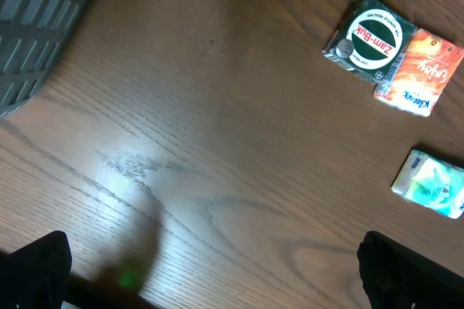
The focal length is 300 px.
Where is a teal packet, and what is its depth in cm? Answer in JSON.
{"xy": [434, 184], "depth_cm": 31.8}
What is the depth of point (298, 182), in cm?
34.4
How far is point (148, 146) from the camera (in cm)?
32.9
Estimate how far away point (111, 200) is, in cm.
34.2
